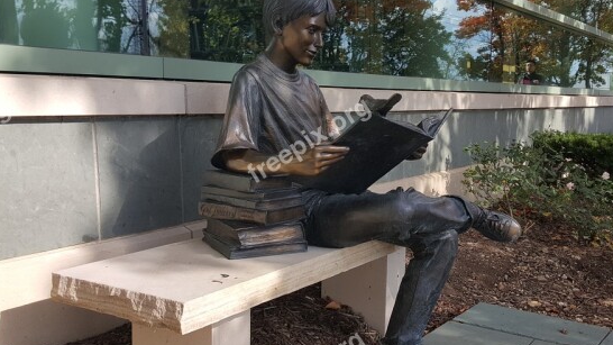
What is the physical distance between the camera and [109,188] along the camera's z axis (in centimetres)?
330

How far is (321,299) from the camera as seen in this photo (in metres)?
3.78

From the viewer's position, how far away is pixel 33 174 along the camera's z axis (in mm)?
2977

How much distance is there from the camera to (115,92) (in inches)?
128

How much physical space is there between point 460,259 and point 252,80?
3.00m

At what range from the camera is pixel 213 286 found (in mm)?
2354

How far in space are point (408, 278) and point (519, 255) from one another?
106 inches

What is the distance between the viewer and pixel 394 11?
19.5 ft

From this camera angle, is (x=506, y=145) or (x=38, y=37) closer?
(x=38, y=37)

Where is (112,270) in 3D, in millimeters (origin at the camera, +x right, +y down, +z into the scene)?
(-810, 410, 2628)

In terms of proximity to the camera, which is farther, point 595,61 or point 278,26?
point 595,61

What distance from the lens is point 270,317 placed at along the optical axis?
342cm

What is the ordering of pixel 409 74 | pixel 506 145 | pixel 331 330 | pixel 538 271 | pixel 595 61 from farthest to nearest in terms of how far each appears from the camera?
pixel 595 61
pixel 506 145
pixel 409 74
pixel 538 271
pixel 331 330

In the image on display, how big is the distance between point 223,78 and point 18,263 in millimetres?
1646

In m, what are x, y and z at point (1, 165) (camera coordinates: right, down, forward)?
(-1.37, -0.03, 2.86)

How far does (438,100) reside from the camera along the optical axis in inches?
251

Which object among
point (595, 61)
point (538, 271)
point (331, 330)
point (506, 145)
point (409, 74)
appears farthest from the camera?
point (595, 61)

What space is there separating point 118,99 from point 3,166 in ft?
2.15

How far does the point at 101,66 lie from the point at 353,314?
1.97 metres

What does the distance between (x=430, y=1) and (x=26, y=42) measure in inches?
176

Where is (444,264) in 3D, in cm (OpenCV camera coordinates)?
(68, 46, 302)

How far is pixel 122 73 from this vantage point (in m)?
3.33

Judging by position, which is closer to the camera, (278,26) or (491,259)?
(278,26)
